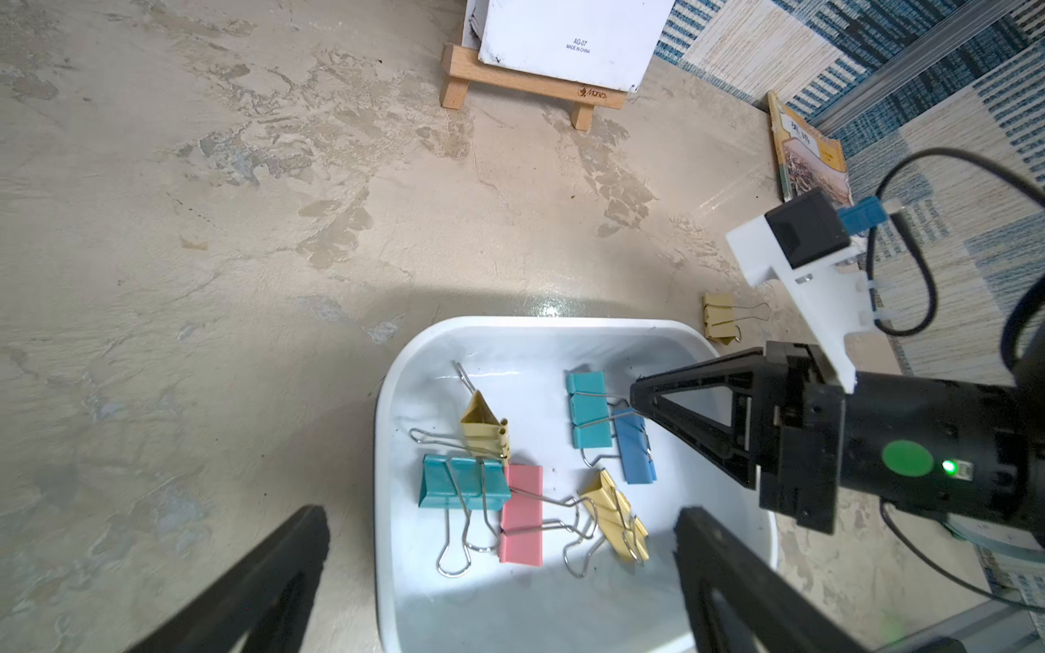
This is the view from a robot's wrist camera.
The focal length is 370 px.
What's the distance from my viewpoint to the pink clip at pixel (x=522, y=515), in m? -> 0.221 metres
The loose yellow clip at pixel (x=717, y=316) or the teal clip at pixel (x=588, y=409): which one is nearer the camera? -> the teal clip
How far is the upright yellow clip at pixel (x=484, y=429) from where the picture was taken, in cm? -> 19.4 centimetres
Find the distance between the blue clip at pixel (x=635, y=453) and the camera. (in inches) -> 10.7 inches
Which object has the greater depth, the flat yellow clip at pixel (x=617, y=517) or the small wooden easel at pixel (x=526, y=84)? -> the small wooden easel
